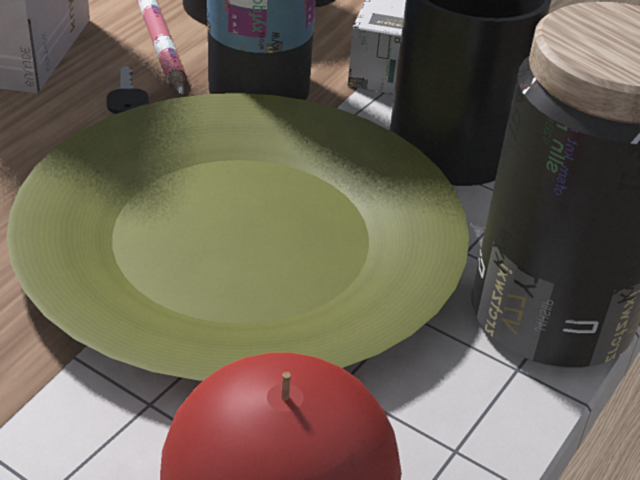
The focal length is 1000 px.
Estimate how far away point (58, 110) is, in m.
0.56
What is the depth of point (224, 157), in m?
0.53
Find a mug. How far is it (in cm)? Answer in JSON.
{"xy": [461, 80], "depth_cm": 49.1}
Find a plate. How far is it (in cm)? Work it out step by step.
Location: (237, 234)
Endpoints: (10, 255), (464, 213)
Size in pixels = sqrt((464 - 10)^2 + (255 - 213)^2) = 456 px
Physical size: about 21.1 cm
Distance from the camera = focal length * physical size / size in pixels = 1000 * 21.1 / 456 = 46.3 cm
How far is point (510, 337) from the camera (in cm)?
42.6
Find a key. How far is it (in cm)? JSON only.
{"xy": [126, 94], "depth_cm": 57.4}
